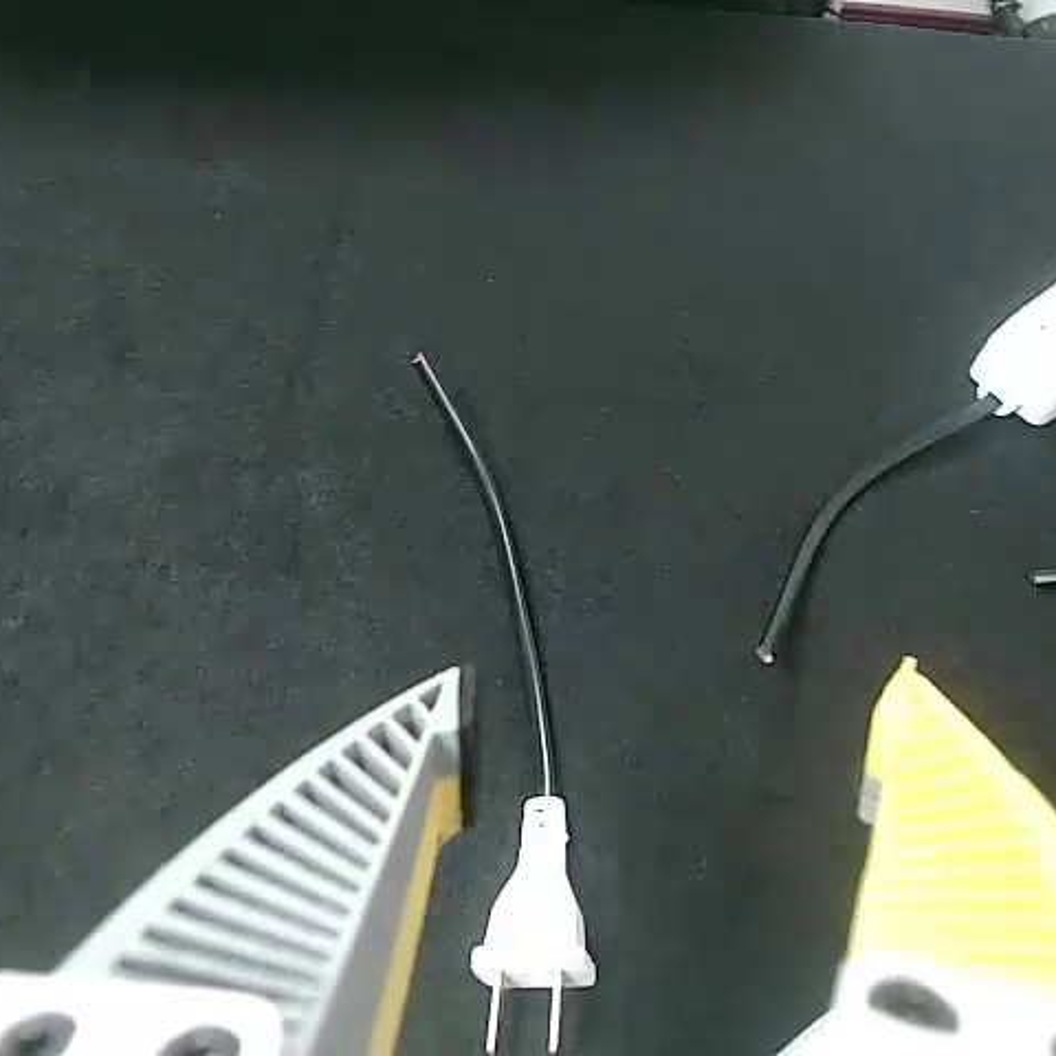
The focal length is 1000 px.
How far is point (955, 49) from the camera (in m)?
0.375
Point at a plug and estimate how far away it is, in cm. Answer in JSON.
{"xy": [535, 936], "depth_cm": 20.1}
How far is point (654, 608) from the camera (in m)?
0.253
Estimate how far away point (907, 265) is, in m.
0.318
